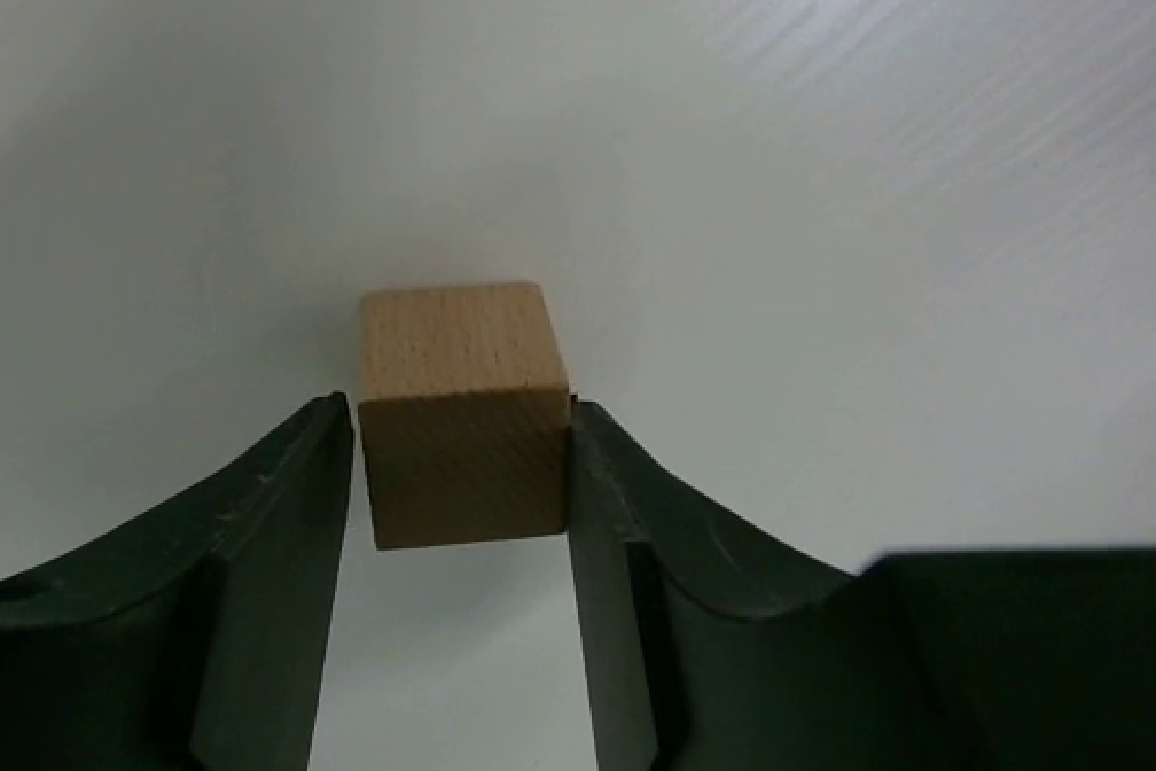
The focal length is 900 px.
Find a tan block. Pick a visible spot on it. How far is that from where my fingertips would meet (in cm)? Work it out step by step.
Where the fingertips would meet: at (451, 415), depth: about 14.9 cm
Tan block: at (466, 388), depth: about 12.8 cm
Forward = object depth - fingertip depth = 12.8 - 14.9 = -2.1 cm
Right of the fingertips: about 0.3 cm
Down from the fingertips: about -0.6 cm
Total distance = sqrt(forward^2 + right^2 + down^2) = sqrt((-2.1)^2 + 0.3^2 + (-0.6)^2) = 2.2 cm
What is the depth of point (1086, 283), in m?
0.16
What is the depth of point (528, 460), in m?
0.13
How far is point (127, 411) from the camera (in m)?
0.16
